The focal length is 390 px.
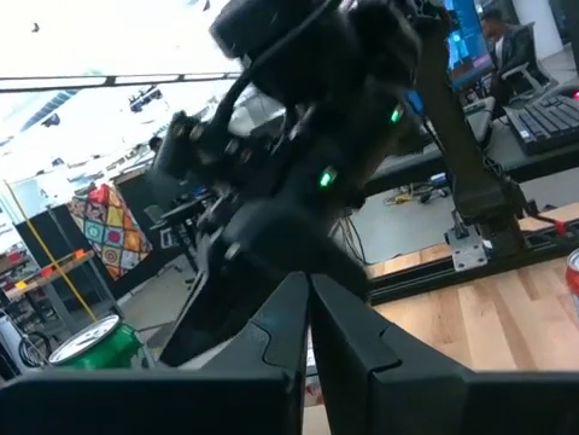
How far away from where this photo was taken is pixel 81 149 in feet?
15.28

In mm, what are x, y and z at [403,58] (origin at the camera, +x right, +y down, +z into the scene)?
(72, -101, 253)

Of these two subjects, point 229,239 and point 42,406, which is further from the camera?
point 229,239

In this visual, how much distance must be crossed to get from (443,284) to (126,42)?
13.896ft

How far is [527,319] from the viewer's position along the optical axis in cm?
50.2

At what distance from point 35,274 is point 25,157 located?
1479 mm

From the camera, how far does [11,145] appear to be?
4.19 m

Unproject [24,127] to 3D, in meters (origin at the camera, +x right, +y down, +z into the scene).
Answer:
(-3.008, -1.020, 4.275)

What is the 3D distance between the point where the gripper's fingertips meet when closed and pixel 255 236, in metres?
0.04

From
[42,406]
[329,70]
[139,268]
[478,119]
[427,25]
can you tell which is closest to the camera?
[42,406]

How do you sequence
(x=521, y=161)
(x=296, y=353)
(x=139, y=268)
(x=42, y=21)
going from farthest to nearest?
(x=139, y=268), (x=42, y=21), (x=521, y=161), (x=296, y=353)

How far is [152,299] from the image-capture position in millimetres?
4752

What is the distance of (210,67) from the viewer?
15.028ft

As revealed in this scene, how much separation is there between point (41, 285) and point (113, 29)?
2583 mm

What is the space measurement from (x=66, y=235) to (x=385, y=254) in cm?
370.9

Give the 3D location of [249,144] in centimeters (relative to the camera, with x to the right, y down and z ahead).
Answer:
(-2.2, -3.9, 20.7)

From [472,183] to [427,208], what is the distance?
10.405 feet

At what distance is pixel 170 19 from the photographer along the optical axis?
4.07m

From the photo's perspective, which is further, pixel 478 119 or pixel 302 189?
pixel 478 119

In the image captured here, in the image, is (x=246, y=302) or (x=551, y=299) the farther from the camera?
(x=551, y=299)

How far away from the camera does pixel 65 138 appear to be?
14.911 ft

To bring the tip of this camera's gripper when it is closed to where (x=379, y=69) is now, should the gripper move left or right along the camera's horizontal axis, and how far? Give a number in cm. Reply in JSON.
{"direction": "right", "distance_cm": 5.0}

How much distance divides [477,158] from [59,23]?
164.62 inches

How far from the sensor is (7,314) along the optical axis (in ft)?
9.09

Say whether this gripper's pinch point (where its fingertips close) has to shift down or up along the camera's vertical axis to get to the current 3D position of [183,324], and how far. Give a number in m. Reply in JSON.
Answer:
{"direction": "down", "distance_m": 0.038}

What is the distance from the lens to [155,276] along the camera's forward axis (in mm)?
5511

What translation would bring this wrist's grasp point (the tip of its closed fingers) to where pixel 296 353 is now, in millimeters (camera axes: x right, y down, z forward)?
(-4, 2, -47)
